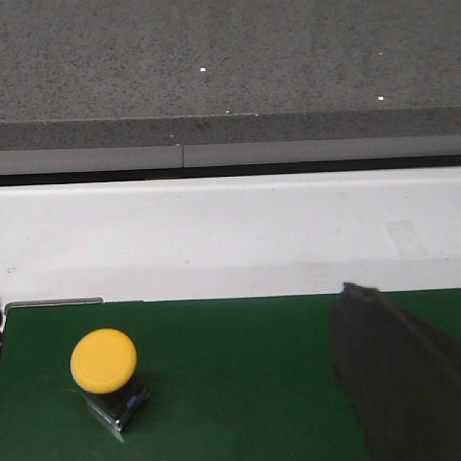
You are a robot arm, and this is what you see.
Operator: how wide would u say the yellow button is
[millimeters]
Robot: ~39mm
